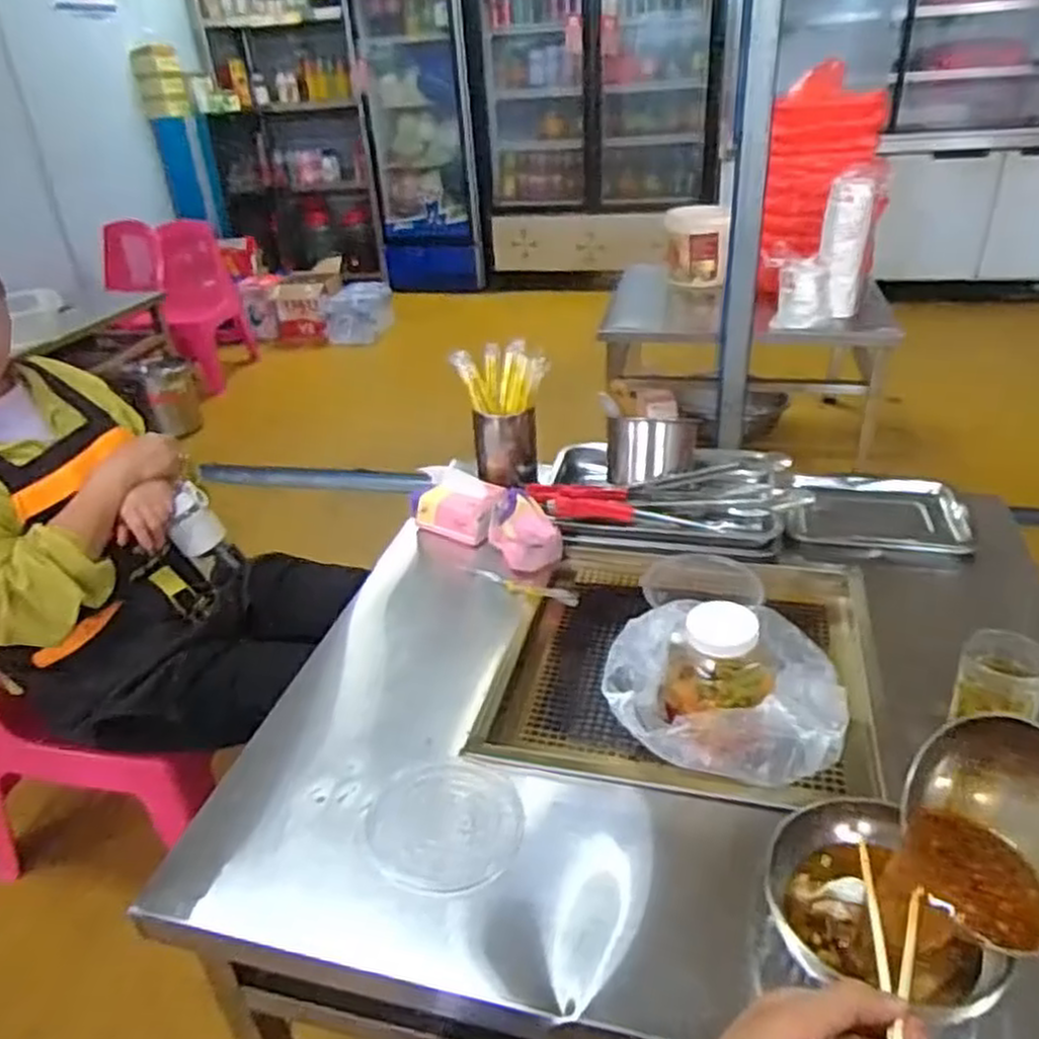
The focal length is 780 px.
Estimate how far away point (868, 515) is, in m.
1.136
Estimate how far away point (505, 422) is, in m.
1.160
